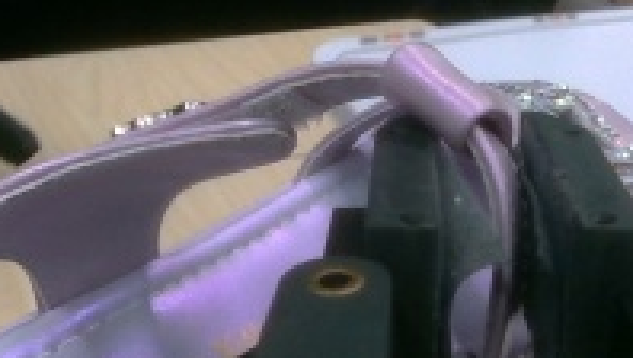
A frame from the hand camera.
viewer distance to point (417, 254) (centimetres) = 8
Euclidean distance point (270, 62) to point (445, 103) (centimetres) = 51
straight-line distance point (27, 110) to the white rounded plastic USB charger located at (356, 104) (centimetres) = white rounded plastic USB charger not visible
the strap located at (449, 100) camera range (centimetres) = 10
